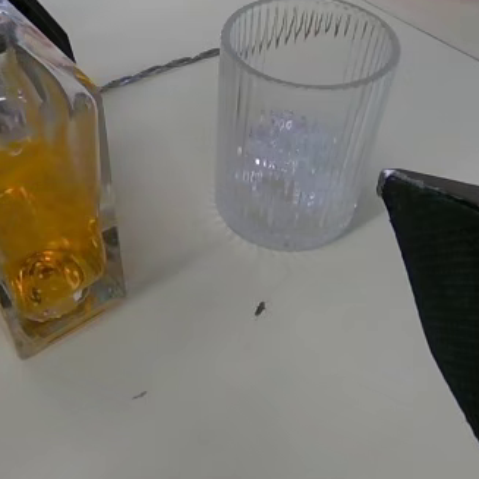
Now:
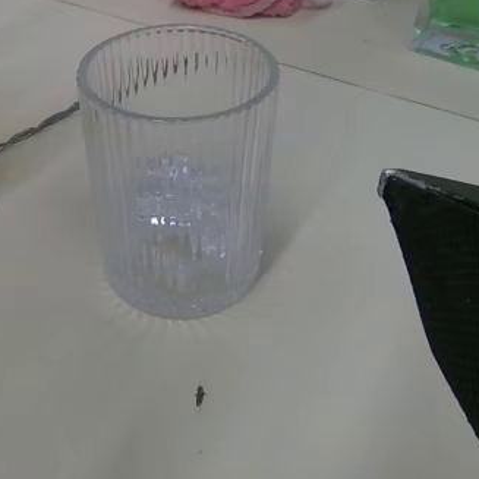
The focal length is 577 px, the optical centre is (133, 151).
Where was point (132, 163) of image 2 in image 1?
[249, 110]
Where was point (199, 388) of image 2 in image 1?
[262, 303]
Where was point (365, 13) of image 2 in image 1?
out of view
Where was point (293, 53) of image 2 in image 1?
[463, 35]
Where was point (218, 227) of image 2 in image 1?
[311, 180]
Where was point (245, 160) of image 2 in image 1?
[344, 130]
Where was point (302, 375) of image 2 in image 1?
[349, 319]
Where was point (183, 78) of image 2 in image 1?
[319, 44]
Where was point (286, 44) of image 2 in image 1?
[460, 24]
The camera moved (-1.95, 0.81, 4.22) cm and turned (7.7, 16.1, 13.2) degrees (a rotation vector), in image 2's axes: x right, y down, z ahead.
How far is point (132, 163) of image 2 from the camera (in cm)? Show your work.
Match in image 1: (249, 110)
Lens distortion: small
With the camera's turn undone = (249, 110) rotated by (-7.7, -16.1, -13.2) degrees = (83, 181)
Disparity in x = 83 - 132 = -49 px
Pixels from centre = 83 - 133 = -50 px
Depth = (focal length · move right - pixels from centre · move ahead) / disparity = (577 · (-1.95) - (-50) · 4.22) / (-49) = (-1125.15 - (-211)) / (-49) = -914.15 / (-49) = 18.7 cm
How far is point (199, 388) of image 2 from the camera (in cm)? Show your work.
Match in image 1: (262, 303)
Lens distortion: small
With the camera's turn undone = (262, 303) rotated by (-7.7, -16.1, -13.2) degrees = (141, 367)
Disparity in x = 141 - 199 = -58 px
Pixels from centre = 141 - 133 = 8 px
Depth = (focal length · move right - pixels from centre · move ahead) / disparity = (577 · (-1.95) - 8 · 4.22) / (-58) = (-1125.15 - 33.76) / (-58) = -1158.91 / (-58) = 20.0 cm
